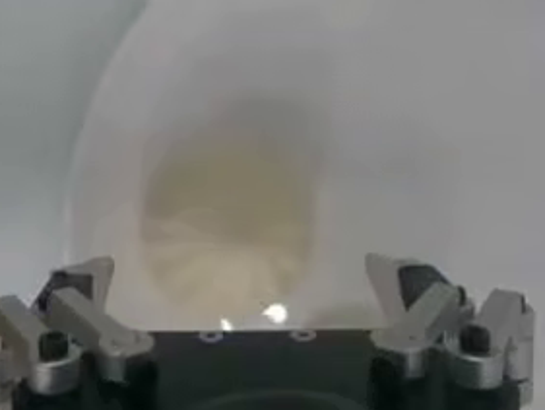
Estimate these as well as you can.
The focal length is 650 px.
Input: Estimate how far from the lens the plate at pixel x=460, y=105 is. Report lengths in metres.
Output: about 0.306 m
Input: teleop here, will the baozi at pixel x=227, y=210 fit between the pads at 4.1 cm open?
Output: no
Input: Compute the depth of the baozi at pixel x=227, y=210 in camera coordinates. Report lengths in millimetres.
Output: about 290 mm
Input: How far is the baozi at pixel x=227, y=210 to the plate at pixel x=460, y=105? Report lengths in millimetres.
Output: about 122 mm
